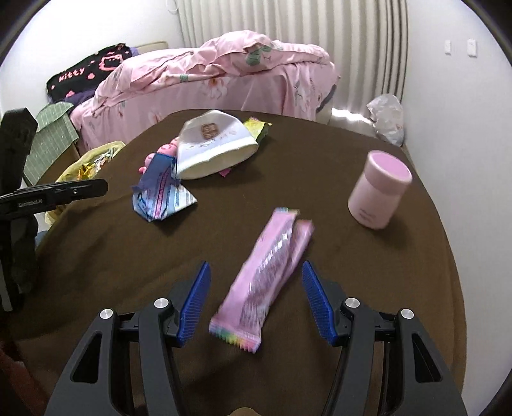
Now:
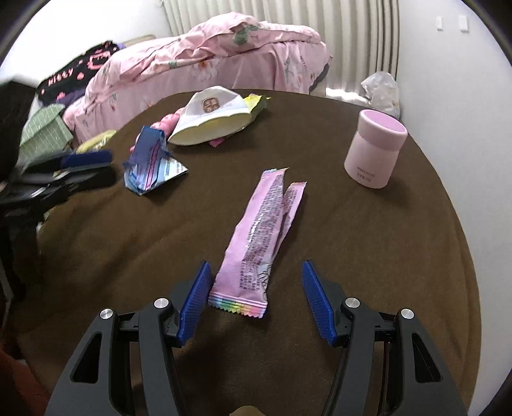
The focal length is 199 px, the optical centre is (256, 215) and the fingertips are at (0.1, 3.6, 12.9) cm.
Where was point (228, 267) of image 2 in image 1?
[231, 303]
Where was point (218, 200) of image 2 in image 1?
[226, 235]
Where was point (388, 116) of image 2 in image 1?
[393, 158]
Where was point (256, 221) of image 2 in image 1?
[261, 263]
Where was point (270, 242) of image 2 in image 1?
[272, 284]
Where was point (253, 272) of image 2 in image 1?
[253, 311]
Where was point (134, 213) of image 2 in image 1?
[142, 238]
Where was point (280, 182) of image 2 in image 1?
[289, 226]
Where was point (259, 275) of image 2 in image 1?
[258, 314]
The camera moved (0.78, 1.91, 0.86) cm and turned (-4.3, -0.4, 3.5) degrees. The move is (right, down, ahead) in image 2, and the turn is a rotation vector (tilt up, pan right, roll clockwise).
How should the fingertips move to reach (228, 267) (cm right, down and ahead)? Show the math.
Same point in image 1: (231, 303)
Lens distortion: too large to triangulate
Depth ≈ 11.2 cm
Right of the camera = (x − centre x) × depth ÷ focal length = (228 − 256) × 11.2 ÷ 199 = -1.6 cm
Down from the camera = (y − centre y) × depth ÷ focal length = (267 − 215) × 11.2 ÷ 199 = 2.9 cm
From the fingertips = (right, down, depth) − fingertips = (-1.6, 2.9, 11.2) − (0.1, 3.6, 12.9) = (-1.7, -0.7, -1.7) cm
Between the fingers? maybe
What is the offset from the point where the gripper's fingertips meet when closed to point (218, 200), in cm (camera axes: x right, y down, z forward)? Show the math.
Same point in image 1: (226, 235)
Lens distortion: small
With the camera's turn undone = (226, 235) rotated by (4.3, 0.4, -3.5) degrees = (228, 222)
Parallax in y = 222 − 200 = 22 px
Pixels from centre = 222 − 215 = 7 px
Depth = (focal length × move down − pixels from centre × move ahead) ÷ parallax = (199 × 1.91 − 7 × 0.86) ÷ 22 = (380.09 − 6.02) ÷ 22 = 374.07 ÷ 22 = 17.0 cm
Right of the camera = (x − centre x) × depth ÷ focal length = (218 − 256) × 17.0 ÷ 199 = -3.2 cm
Down from the camera = (y − centre y) × depth ÷ focal length = (200 − 215) × 17.0 ÷ 199 = -1.3 cm
From the fingertips = (right, down, depth) − fingertips = (-3.2, -1.3, 17.0) − (0.1, 3.6, 12.9) = (-3.3, -4.9, 4.1) cm
Between the fingers? no
